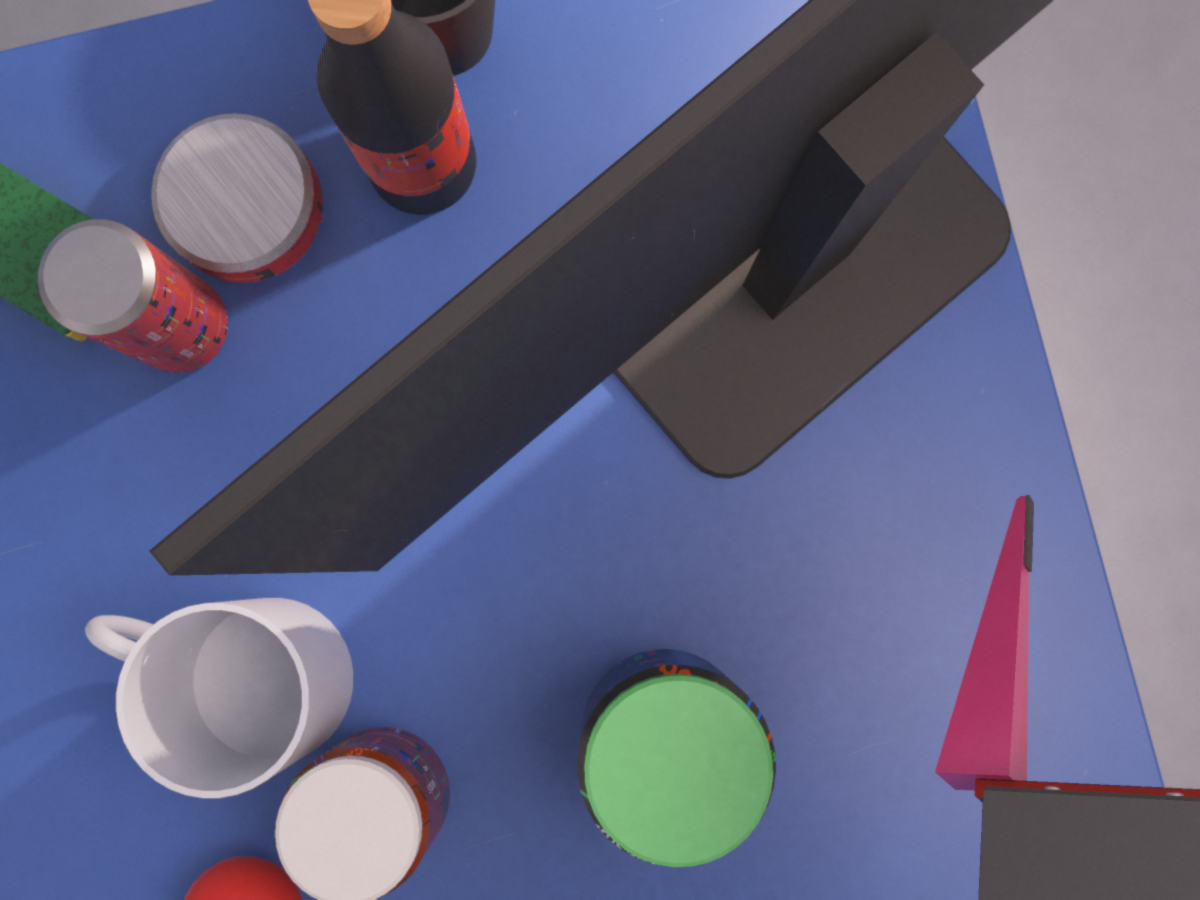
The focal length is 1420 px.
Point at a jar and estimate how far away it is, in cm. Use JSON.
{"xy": [362, 815], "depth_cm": 63.8}
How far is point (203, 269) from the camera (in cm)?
74.9
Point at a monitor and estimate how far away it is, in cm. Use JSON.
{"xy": [640, 264], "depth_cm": 46.8}
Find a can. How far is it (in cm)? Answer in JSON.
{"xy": [237, 198], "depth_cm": 74.0}
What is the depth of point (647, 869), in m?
0.746
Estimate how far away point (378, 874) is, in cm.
63.5
